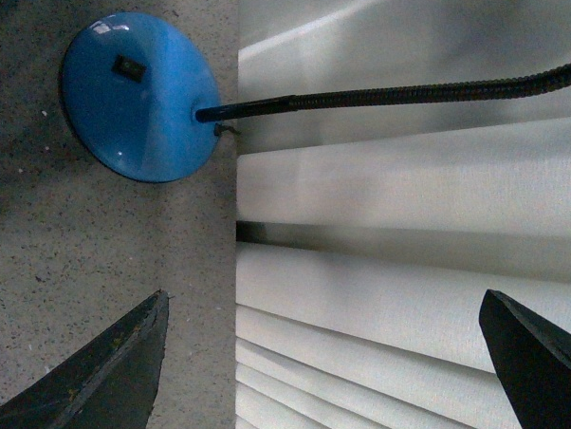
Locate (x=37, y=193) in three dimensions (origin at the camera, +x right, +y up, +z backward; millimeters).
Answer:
(-175, 15, -266)

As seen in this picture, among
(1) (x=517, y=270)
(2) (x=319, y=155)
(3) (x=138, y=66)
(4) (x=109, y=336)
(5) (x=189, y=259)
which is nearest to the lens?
(4) (x=109, y=336)

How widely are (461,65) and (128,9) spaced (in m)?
0.269

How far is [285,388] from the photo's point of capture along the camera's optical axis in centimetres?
35.6

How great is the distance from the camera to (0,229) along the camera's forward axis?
0.250 m

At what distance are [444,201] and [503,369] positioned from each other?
0.177 meters

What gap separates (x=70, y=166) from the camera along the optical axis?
0.926 feet

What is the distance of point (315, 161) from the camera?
332mm

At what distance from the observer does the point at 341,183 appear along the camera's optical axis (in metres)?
0.308

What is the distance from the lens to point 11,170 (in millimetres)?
255

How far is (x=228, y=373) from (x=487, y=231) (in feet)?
0.970

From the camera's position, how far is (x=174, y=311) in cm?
35.1

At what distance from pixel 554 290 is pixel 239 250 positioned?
11.33 inches

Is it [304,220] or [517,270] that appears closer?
[517,270]

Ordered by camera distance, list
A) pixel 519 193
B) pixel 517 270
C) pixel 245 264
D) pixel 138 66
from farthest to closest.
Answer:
pixel 245 264 > pixel 138 66 > pixel 517 270 > pixel 519 193

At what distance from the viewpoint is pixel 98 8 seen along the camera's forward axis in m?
0.297

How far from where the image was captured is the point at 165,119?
315 mm

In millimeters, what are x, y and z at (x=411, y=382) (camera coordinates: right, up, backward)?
(88, -117, -259)

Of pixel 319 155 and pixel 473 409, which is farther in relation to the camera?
pixel 319 155

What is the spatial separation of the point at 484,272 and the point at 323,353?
0.143 meters

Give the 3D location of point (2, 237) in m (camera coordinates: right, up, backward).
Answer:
(-0.189, -0.016, -0.251)

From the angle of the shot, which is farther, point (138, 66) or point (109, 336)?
point (138, 66)

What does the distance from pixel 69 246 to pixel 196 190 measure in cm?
12.4
